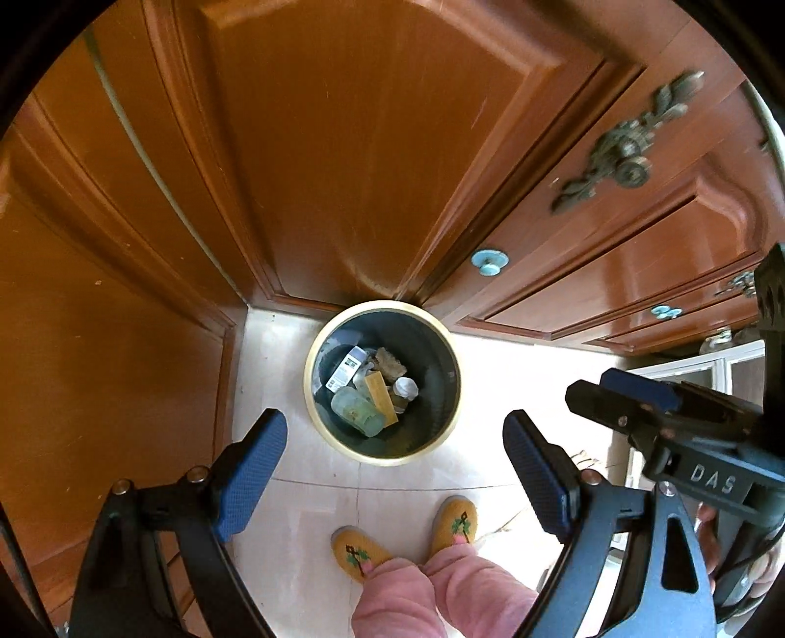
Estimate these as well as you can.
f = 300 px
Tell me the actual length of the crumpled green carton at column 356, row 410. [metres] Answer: 0.114 metres
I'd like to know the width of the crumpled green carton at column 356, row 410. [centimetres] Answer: 6.5 centimetres
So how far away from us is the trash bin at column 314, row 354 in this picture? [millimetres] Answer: 384 millimetres
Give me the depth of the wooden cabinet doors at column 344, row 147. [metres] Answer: 0.176 metres
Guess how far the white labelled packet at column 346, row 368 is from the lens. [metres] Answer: 0.588 metres
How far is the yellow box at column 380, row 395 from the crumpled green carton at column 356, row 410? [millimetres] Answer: 58 millimetres
